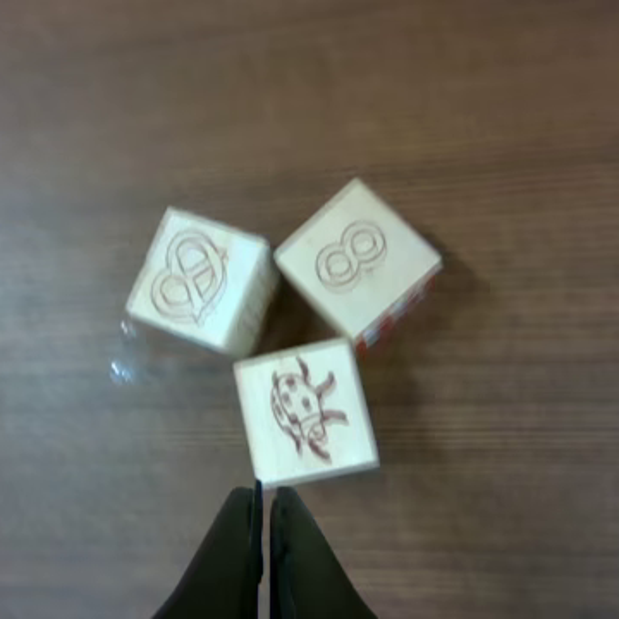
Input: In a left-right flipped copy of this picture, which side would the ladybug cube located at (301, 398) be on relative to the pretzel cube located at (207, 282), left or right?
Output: Left
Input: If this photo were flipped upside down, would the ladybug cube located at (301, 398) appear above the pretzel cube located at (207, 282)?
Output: Yes
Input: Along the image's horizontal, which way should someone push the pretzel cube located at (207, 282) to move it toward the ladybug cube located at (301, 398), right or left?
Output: Right
